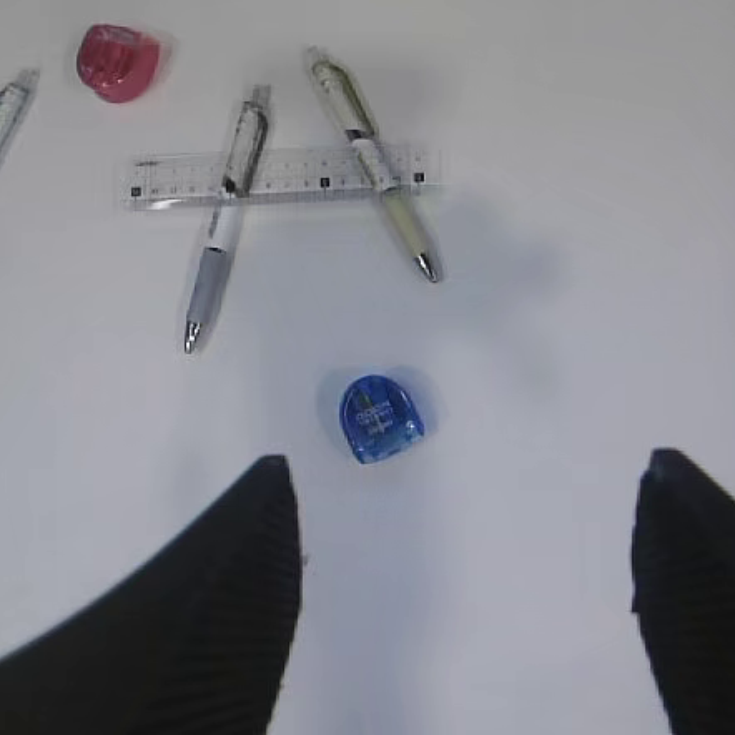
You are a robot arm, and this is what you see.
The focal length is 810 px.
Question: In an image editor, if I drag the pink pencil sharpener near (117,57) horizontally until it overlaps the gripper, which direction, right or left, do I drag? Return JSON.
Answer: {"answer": "right"}

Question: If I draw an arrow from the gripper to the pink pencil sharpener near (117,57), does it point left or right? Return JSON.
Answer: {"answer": "left"}

